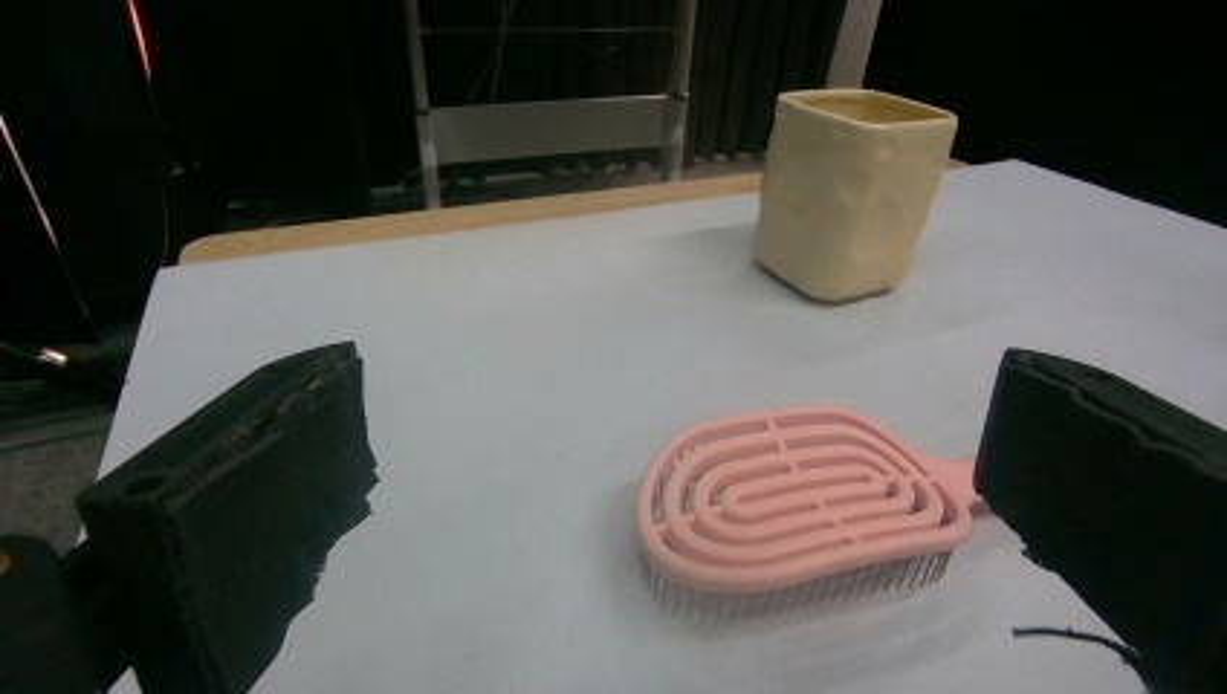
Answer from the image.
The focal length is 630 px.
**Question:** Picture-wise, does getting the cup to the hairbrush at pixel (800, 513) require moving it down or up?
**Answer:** Down

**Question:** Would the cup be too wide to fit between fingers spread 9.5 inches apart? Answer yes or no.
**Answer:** No

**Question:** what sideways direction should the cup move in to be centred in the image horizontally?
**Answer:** Left

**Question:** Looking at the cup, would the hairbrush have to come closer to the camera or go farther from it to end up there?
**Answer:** Farther

